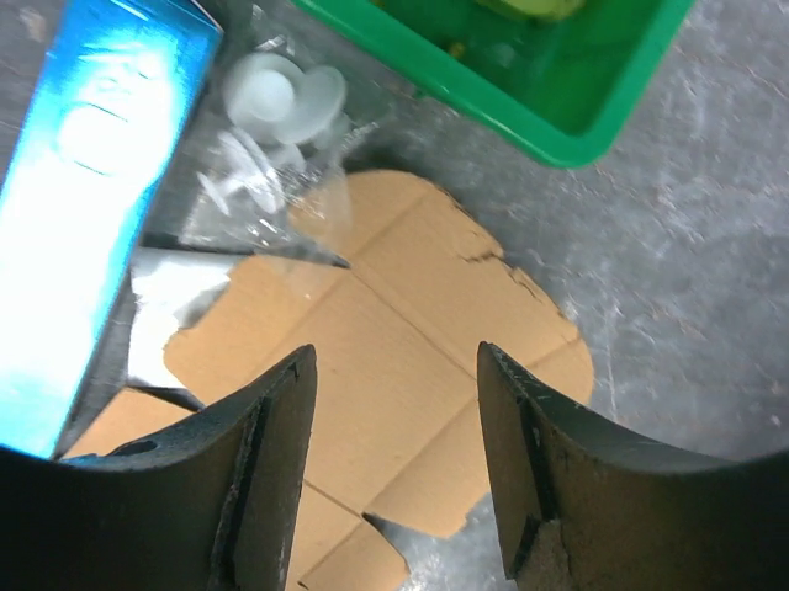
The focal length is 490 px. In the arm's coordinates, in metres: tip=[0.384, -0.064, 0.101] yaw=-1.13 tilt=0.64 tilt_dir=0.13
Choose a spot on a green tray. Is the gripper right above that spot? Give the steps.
Green tray: at (557, 86)
Where the gripper would land: (357, 293)
Gap right in the image ≈ 0.082 m
Gap up in the image ≈ 0.090 m
Image right, in the arm's axes = (cos(yaw), sin(yaw)) = (cos(-1.13), sin(-1.13)) = (0.427, -0.904)
Image up, in the arm's axes = (-sin(yaw), cos(yaw)) = (0.904, 0.427)
Move = gap right · image right + gap up · image up = 0.082 · (0.427, -0.904) + 0.090 · (0.904, 0.427) = (0.116, -0.036) m
Goal = tip + move = (0.384, -0.064) + (0.116, -0.036) = (0.500, -0.100) m
Distance to move = √(0.116² + (-0.036)²) = 0.121 m
Lined up (within 0.02 m)? 0.121 ≥ 0.02, so no
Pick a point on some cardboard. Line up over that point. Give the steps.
Cardboard: at (396, 325)
Where the gripper would land: (357, 293)
Gap right in the image ≈ 0.019 m
Gap up in the image ≈ -0.019 m
Image right, in the arm's axes = (cos(yaw), sin(yaw)) = (cos(-1.13), sin(-1.13)) = (0.427, -0.904)
Image up, in the arm's axes = (-sin(yaw), cos(yaw)) = (0.904, 0.427)
Move = gap right · image right + gap up · image up = 0.019 · (0.427, -0.904) + (-0.019) · (0.904, 0.427) = (-0.009, -0.025) m
Goal = tip + move = (0.384, -0.064) + (-0.009, -0.025) = (0.375, -0.089) m
Distance to move = √((-0.009)² + (-0.025)²) = 0.027 m
Already lined up (within 0.02 m)? 0.027 ≥ 0.02, so no
